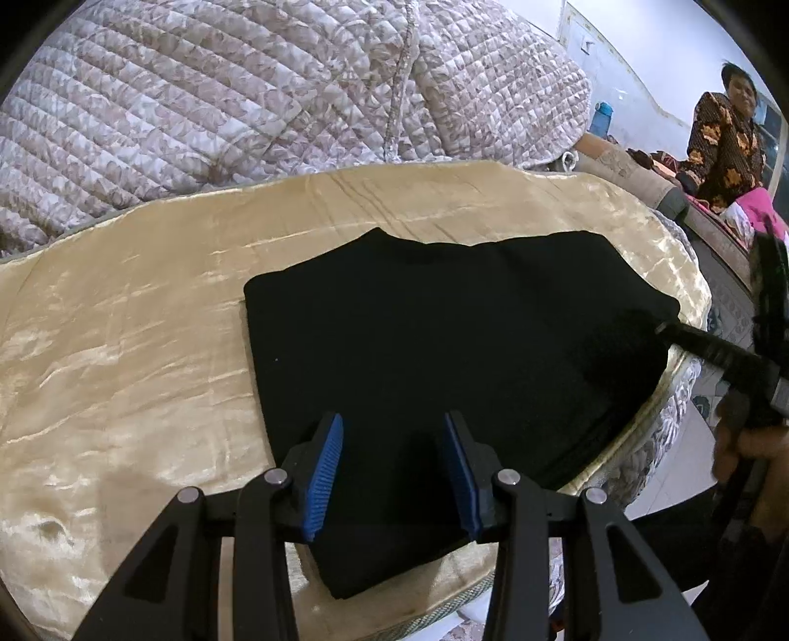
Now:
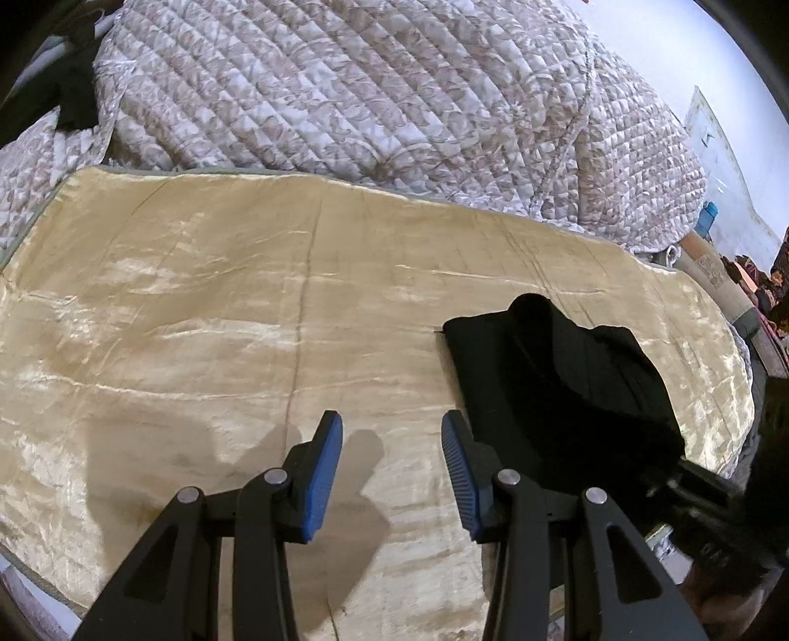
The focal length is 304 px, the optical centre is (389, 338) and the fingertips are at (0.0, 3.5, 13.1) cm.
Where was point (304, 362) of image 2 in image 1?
[120, 370]
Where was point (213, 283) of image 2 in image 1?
[69, 329]
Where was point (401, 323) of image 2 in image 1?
[203, 305]
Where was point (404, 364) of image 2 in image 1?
[196, 343]
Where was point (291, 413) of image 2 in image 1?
[110, 417]
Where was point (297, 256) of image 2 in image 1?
[125, 279]
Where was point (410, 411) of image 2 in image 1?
[195, 387]
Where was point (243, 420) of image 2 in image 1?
[80, 434]
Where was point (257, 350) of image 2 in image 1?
[90, 372]
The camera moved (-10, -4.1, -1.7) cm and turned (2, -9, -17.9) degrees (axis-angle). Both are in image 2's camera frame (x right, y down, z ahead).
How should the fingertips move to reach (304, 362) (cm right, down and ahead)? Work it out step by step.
Same point in image 1: (120, 370)
Lens distortion: too large to triangulate
Depth by eye ≈ 18.4 cm
Right of the camera ≈ -5.3 cm
Down from the camera ≈ 1.5 cm
From the fingertips = (right, down, depth) - fingertips = (-5.3, 1.5, 18.4) - (0.0, 3.5, 13.1) = (-5.3, -2.0, 5.3) cm
If I closed now, would that point be between the fingertips? no
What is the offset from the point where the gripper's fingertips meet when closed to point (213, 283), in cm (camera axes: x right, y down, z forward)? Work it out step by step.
Same point in image 1: (69, 329)
Lens distortion: too large to triangulate
Depth by eye ≈ 21.1 cm
Right of the camera ≈ -14.1 cm
Down from the camera ≈ -4.4 cm
From the fingertips = (right, down, depth) - fingertips = (-14.1, -4.4, 21.1) - (0.0, 3.5, 13.1) = (-14.1, -7.9, 8.0) cm
If I closed now, would that point be between the fingertips? no
